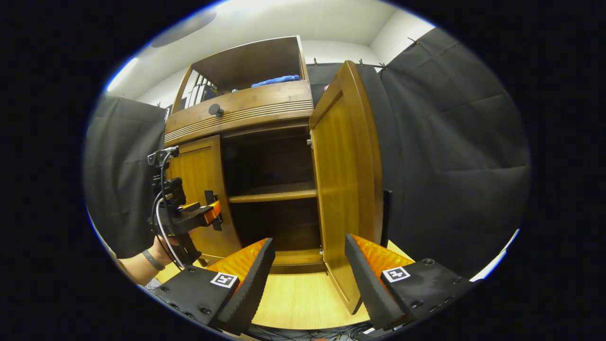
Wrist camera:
Query: Estimate the distance between the camera and the surface at (287, 107).
Result: Roughly 383mm from the viewpoint.
Query: Which is nearer in depth, the surface at (370, 228) or the surface at (278, 173)?
Result: I'd say the surface at (370, 228).
Query: Determine the distance from the surface at (413, 246) to the surface at (287, 107).
Result: I'd say 1194mm.
Query: dist the surface at (341, 151) to the surface at (319, 112)?
Result: Somewhere around 118mm.
Query: What distance is there between the surface at (370, 228) and the surface at (407, 246)?
Result: Around 1106mm.
Query: Could you estimate how much farther the surface at (319, 112) is from the camera than the surface at (341, 151)?
Result: Approximately 67mm.
Query: does the surface at (413, 246) sit further than 2000mm away from the lens
Reply YES or NO.
Result: NO
